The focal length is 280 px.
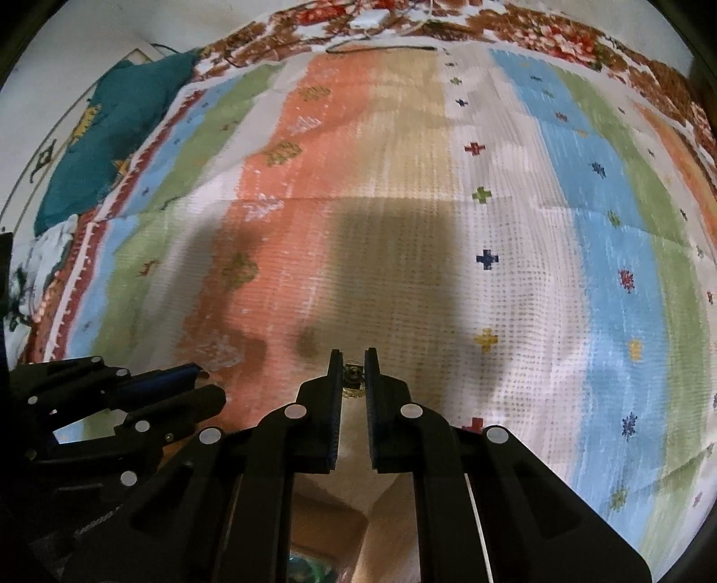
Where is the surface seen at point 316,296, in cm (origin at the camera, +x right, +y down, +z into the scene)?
(-2.9, 0.2, 19.5)

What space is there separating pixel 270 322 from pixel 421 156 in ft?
0.630

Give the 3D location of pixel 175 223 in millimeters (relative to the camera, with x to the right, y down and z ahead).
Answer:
(-208, -80, 258)

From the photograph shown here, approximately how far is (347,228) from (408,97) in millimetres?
212

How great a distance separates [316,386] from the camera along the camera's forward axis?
0.093 metres

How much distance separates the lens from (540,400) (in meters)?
0.137

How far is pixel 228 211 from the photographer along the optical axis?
9.65 inches

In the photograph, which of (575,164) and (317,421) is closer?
(317,421)

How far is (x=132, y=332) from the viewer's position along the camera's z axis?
0.215 m

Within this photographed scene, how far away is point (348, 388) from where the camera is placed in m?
0.121

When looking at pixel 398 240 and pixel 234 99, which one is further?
pixel 234 99

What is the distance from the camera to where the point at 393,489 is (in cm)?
13.7

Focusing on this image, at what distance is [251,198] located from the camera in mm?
245

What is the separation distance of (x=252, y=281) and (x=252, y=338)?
0.155 feet

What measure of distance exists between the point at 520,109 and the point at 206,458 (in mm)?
395

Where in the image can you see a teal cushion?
(107, 134)

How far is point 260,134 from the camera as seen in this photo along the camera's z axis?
0.291 metres

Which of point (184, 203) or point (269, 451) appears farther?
point (184, 203)
